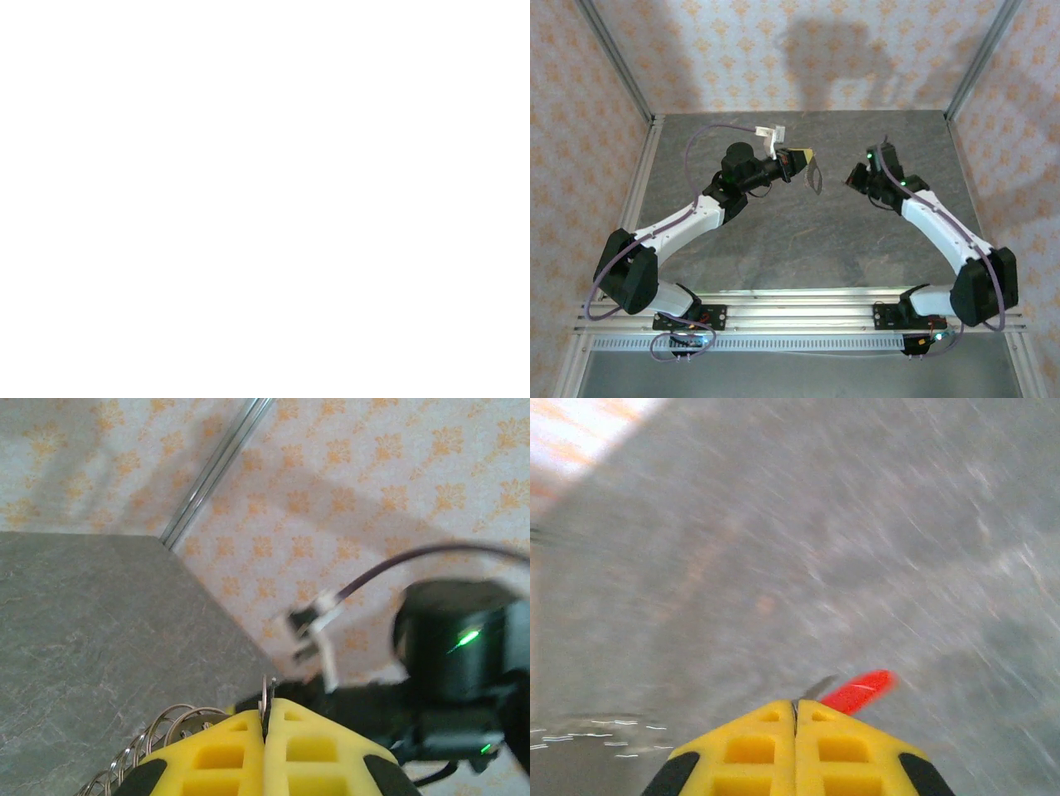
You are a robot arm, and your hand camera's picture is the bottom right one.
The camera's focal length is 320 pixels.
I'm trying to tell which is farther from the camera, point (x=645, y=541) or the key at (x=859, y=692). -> point (x=645, y=541)
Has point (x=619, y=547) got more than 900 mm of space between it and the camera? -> no
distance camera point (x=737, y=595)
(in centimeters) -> roughly 33.6 cm
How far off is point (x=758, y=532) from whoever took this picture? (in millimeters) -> roughly 331 mm
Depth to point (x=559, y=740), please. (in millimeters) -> roughly 485 mm
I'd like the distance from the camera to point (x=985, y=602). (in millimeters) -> roughly 217 mm
